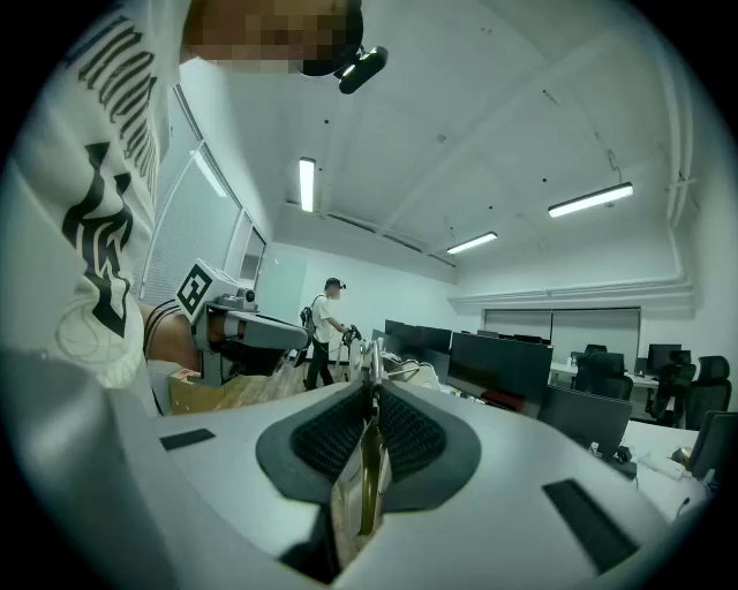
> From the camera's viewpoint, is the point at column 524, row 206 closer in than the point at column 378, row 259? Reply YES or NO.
YES
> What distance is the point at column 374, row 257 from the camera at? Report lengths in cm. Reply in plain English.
The point at column 374, row 257 sits about 420 centimetres away.
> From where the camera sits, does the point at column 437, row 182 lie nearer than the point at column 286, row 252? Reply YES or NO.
YES
